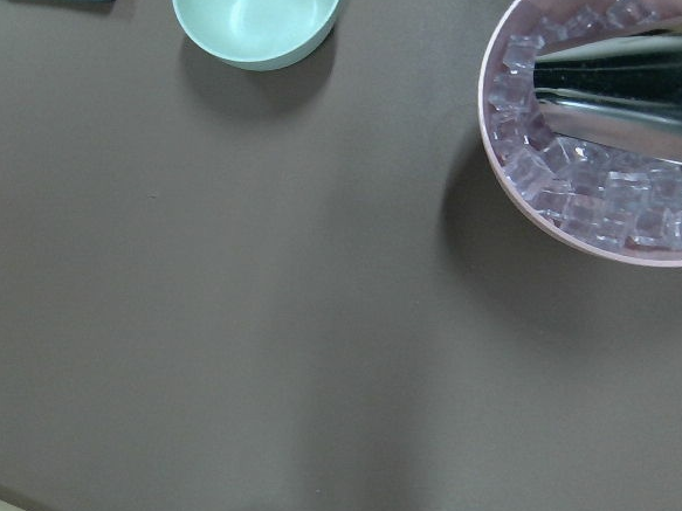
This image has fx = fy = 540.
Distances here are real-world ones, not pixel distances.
Straight-line distance, the spot at pixel (21, 457) to the spot at pixel (356, 187): 35 centimeters.
Of the spot at pixel (570, 67) and the spot at pixel (21, 457), the shallower in depth is the spot at pixel (570, 67).
The spot at pixel (474, 52) lies at a distance from the spot at pixel (570, 67) of about 11 centimeters.
The distance between the lens and the spot at pixel (459, 34) is 43 centimeters.
In this image, the depth of the spot at pixel (474, 52) is roughly 42 centimeters.
From the viewpoint of this photo, the spot at pixel (645, 354) is 38 centimeters away.
From the viewpoint of this photo, the spot at pixel (519, 326) is 39 centimeters away.
The camera's distance to the spot at pixel (356, 187) comes out to 42 centimeters.
